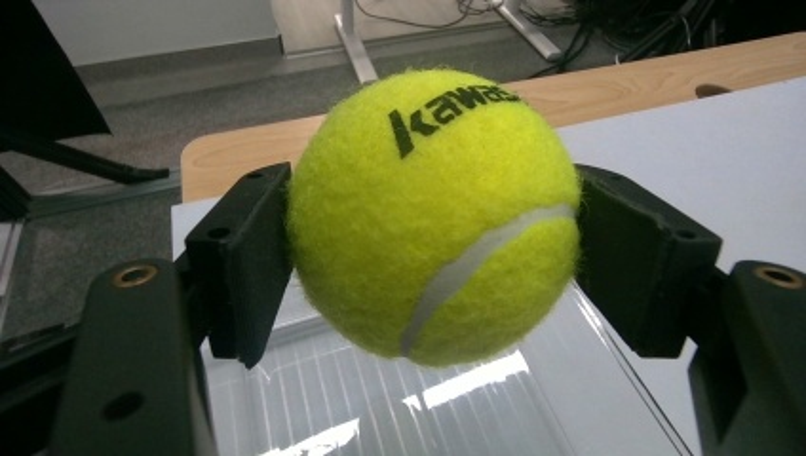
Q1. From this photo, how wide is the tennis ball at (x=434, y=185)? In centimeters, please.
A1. 5.2 cm.

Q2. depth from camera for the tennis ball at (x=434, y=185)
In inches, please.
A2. 2.5 in.

